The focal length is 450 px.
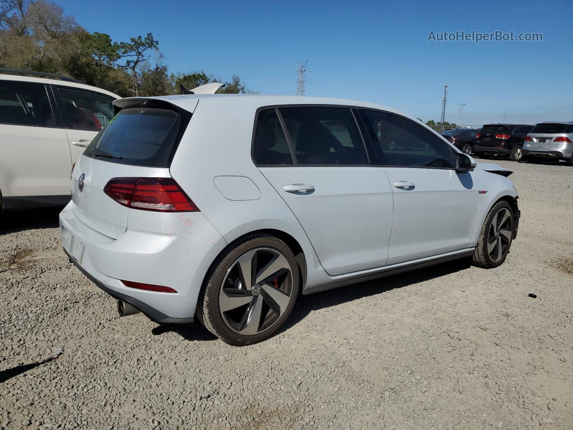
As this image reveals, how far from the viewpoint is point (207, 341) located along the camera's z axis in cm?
316

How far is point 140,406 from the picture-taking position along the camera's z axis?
2432 mm

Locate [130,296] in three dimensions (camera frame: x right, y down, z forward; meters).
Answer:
(-0.94, 0.49, 2.72)

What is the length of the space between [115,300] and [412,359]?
2.34 meters

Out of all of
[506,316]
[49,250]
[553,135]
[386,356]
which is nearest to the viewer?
[386,356]

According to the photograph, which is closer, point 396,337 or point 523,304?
point 396,337

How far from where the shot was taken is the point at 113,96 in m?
6.24

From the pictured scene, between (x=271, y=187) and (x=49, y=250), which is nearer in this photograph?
(x=271, y=187)

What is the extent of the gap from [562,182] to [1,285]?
503 inches

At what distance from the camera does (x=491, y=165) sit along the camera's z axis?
504cm

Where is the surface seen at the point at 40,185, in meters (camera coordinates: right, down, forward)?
(-2.98, -0.36, 5.45)

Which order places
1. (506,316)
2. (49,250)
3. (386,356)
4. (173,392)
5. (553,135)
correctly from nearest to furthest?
(173,392), (386,356), (506,316), (49,250), (553,135)

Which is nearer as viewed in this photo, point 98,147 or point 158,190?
point 158,190

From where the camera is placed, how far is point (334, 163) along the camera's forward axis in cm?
342

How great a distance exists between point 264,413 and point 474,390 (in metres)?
1.26

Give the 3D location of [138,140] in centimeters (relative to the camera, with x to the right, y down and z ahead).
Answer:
(-97, -49, 297)

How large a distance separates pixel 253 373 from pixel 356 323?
3.41 feet

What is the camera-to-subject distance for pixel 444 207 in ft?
13.3

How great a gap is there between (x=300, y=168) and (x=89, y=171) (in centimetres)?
146

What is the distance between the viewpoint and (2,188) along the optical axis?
5227 millimetres

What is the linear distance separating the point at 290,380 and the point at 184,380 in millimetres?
635

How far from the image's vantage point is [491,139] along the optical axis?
20219mm

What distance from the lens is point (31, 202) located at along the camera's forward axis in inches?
213
